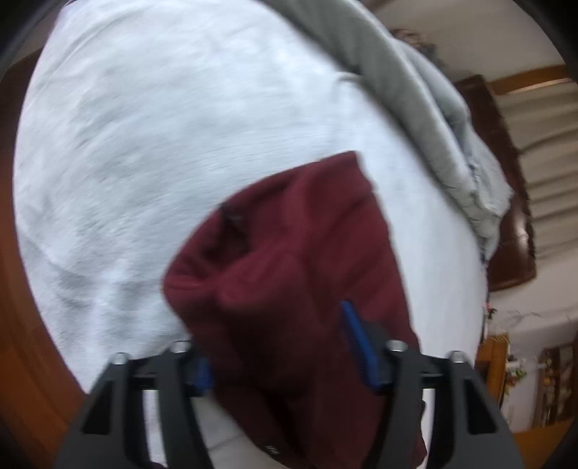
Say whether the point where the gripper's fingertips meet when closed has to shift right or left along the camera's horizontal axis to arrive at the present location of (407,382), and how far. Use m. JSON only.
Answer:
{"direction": "right", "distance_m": 0.040}

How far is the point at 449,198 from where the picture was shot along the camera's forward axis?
702 millimetres

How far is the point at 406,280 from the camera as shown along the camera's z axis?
0.915 ft

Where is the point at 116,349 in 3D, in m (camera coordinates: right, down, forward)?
(-0.081, 0.050, 0.074)

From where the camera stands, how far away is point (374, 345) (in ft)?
0.253

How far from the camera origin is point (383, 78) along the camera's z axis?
1.008 feet

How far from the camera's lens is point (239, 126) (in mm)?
138

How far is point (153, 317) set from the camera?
90 mm

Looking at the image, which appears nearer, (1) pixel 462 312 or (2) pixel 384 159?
(2) pixel 384 159

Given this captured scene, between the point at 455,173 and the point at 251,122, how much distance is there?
2.273ft

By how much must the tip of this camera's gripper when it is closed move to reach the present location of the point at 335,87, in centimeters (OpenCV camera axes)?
(6.7, -25.0, 11.1)

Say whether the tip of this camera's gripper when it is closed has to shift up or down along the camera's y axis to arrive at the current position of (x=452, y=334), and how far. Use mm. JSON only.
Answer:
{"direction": "down", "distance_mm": 227}

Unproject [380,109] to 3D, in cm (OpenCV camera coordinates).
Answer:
(19.0, -27.2, 35.5)

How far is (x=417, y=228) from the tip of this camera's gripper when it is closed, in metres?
0.324

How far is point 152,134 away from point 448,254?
0.694 meters

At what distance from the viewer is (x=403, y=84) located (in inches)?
12.09

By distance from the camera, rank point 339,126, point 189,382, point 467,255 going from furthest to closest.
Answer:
point 467,255
point 339,126
point 189,382

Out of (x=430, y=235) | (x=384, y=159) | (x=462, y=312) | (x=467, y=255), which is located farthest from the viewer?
(x=467, y=255)

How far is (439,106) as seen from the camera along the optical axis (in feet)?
1.869

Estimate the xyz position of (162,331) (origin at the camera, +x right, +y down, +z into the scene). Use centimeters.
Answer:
(-6.1, 4.2, 9.1)

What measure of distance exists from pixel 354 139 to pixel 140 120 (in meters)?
0.235

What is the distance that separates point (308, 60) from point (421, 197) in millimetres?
348

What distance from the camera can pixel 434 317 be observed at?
363 mm

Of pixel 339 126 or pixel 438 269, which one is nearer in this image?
pixel 339 126

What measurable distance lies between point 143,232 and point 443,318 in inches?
22.80

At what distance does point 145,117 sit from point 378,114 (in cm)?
38.4

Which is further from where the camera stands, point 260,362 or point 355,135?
point 355,135
